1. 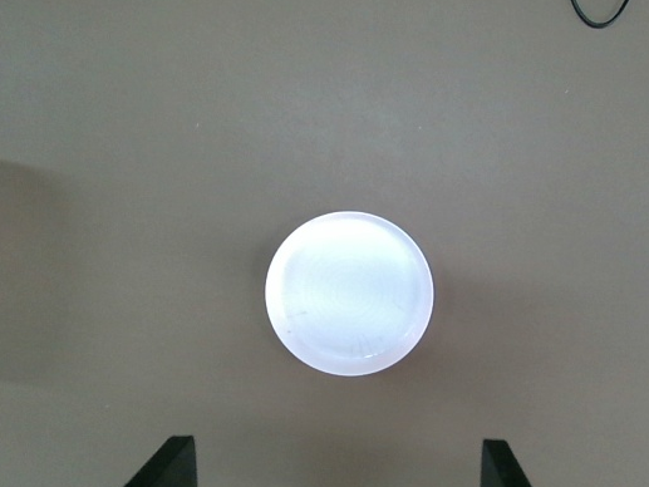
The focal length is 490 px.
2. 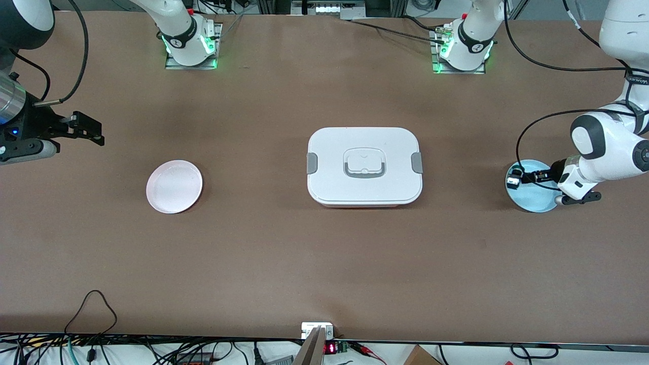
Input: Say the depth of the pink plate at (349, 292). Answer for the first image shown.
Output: I'd say 54.6 cm.
